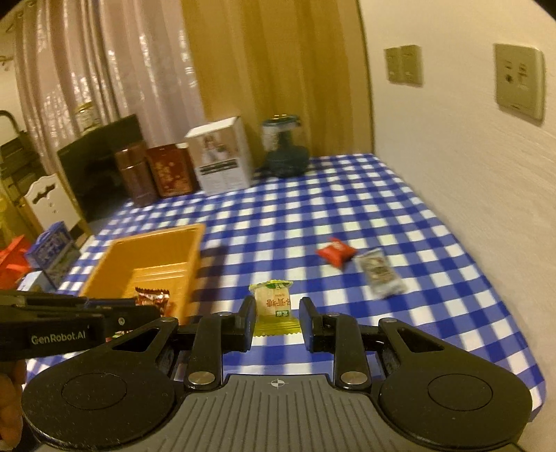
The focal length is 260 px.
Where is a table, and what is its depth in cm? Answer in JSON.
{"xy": [382, 195], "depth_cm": 55.0}
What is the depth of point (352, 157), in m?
0.76
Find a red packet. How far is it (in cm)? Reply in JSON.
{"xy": [335, 251], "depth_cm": 39.0}
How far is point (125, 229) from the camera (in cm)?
63.6
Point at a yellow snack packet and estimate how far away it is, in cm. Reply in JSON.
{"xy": [273, 306], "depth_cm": 14.5}
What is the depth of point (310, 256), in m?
0.43
